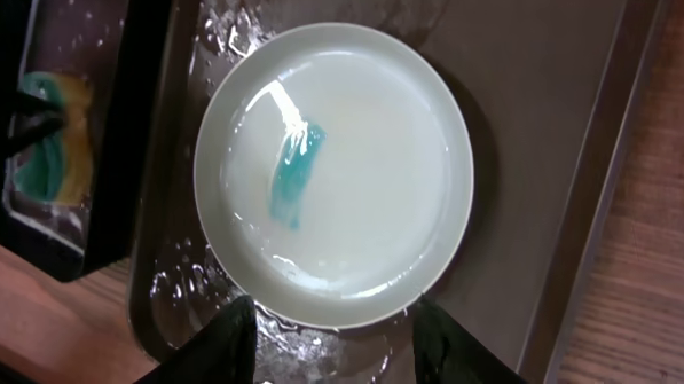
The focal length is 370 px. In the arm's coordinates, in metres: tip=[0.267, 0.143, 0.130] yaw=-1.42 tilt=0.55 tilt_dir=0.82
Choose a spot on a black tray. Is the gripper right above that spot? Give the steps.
Black tray: at (535, 40)
Where the gripper would land: (417, 234)
Gap right in the picture ≈ 0.062 m
Gap up in the picture ≈ 0.109 m
Picture right, in the arm's axes = (cos(yaw), sin(yaw)) = (cos(-1.42), sin(-1.42)) = (0.150, -0.989)
Picture up, in the arm's axes = (-sin(yaw), cos(yaw)) = (0.989, 0.150)
Move = gap right · picture right + gap up · picture up = 0.062 · (0.150, -0.989) + 0.109 · (0.989, 0.150) = (0.117, -0.045) m
New position = tip + move = (0.267, 0.143) + (0.117, -0.045) = (0.384, 0.098) m
Distance to move = √(0.117² + (-0.045)²) = 0.125 m
Lined up (within 0.02 m)? 0.125 ≥ 0.02, so no
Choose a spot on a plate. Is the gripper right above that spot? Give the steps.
Plate: at (333, 165)
Where the gripper would land: (417, 234)
Gap right in the picture ≈ -0.055 m
Gap up in the picture ≈ 0.041 m
Picture right, in the arm's axes = (cos(yaw), sin(yaw)) = (cos(-1.42), sin(-1.42)) = (0.150, -0.989)
Picture up, in the arm's axes = (-sin(yaw), cos(yaw)) = (0.989, 0.150)
Move = gap right · picture right + gap up · picture up = -0.055 · (0.150, -0.989) + 0.041 · (0.989, 0.150) = (0.032, 0.061) m
New position = tip + move = (0.267, 0.143) + (0.032, 0.061) = (0.299, 0.204) m
Distance to move = √(0.032² + 0.061²) = 0.069 m
Lined up (within 0.02 m)? 0.069 ≥ 0.02, so no
